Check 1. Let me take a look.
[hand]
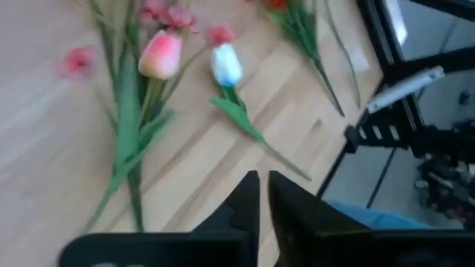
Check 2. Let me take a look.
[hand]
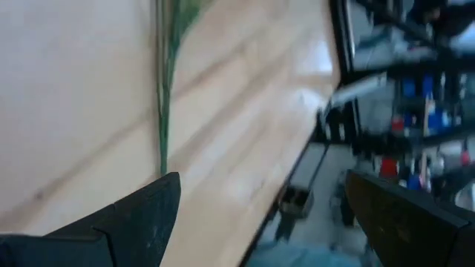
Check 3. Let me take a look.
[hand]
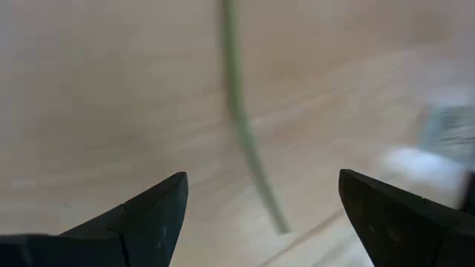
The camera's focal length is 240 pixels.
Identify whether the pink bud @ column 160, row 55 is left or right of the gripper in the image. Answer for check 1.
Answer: Left
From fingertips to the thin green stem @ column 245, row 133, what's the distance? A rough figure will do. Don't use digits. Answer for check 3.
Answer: Four centimetres
